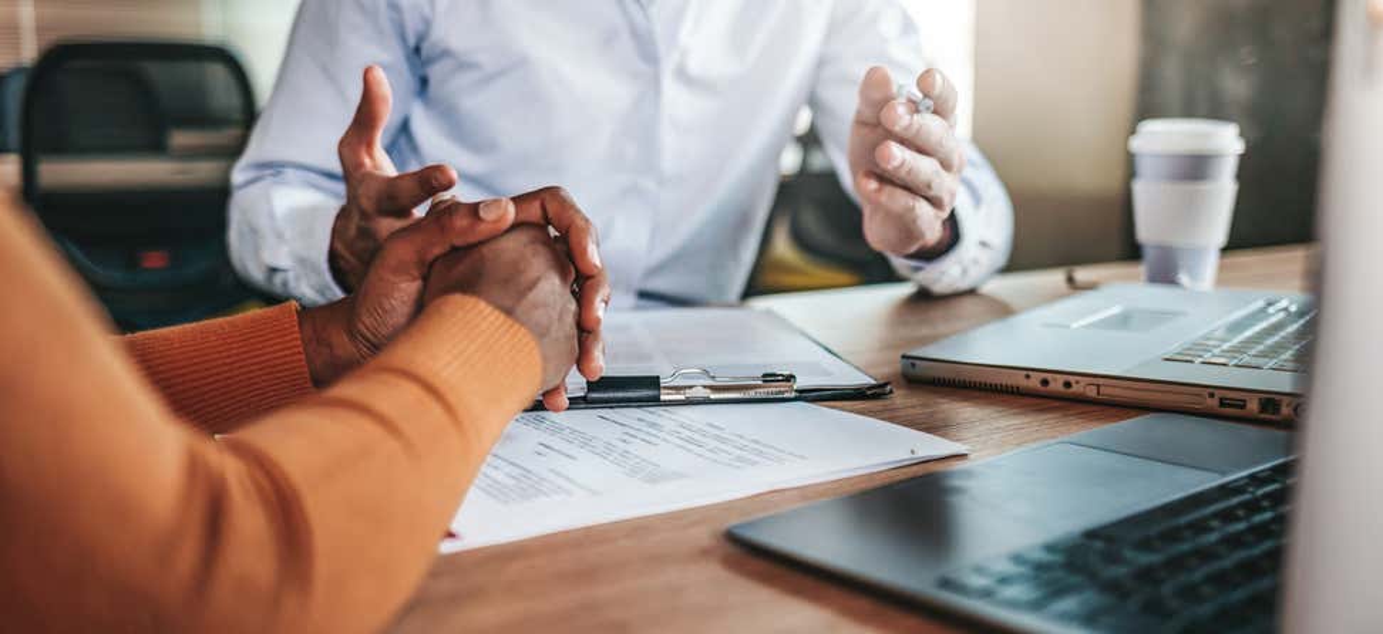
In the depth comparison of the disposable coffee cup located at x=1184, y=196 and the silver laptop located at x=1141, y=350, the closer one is the silver laptop.
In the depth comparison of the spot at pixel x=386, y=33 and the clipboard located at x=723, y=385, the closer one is the clipboard located at x=723, y=385.
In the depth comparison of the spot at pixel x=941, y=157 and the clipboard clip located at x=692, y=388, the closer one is the clipboard clip located at x=692, y=388.
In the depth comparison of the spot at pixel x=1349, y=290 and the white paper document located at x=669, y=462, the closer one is the spot at pixel x=1349, y=290.
